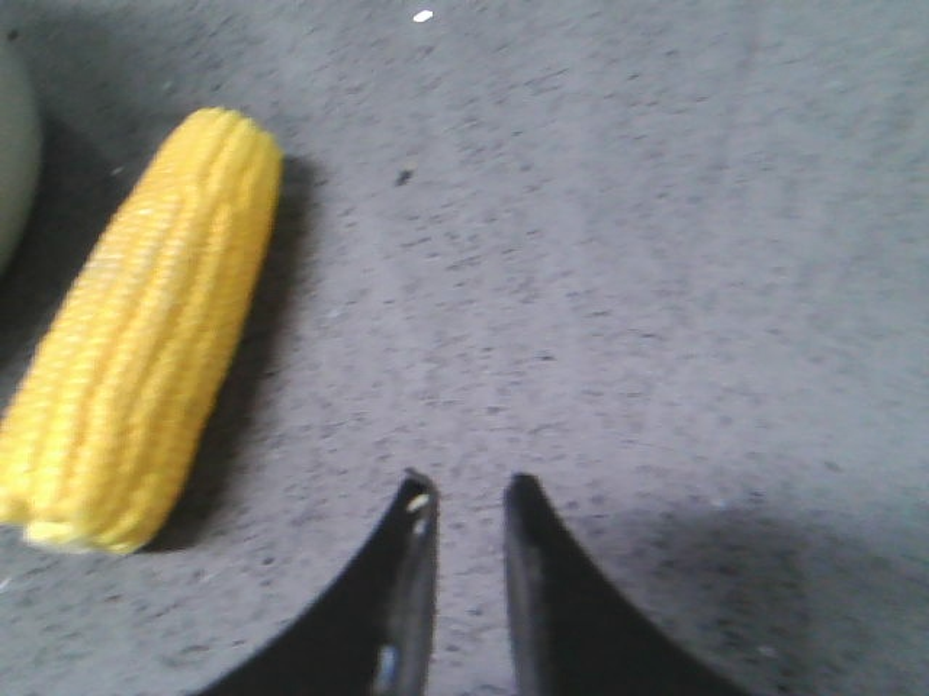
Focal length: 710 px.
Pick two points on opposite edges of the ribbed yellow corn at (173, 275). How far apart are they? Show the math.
True size ≈ 15.2 cm
Edges: (50, 546), (245, 118)
Size in the image = √((245 − 50)² + (546 − 118)²) = 470 px
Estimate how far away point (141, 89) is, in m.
0.324
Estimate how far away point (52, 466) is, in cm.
18.6
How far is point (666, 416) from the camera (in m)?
0.227
